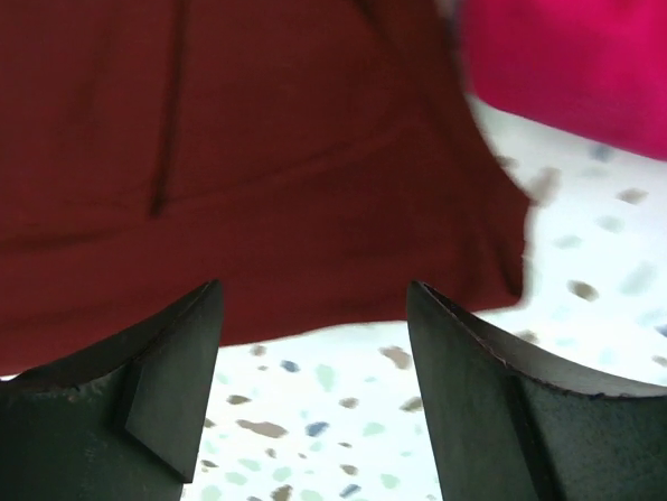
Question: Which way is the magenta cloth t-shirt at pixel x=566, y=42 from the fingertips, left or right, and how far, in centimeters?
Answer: Looks like 6.7 centimeters right.

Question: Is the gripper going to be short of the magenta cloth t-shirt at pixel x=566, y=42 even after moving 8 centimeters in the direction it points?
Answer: no

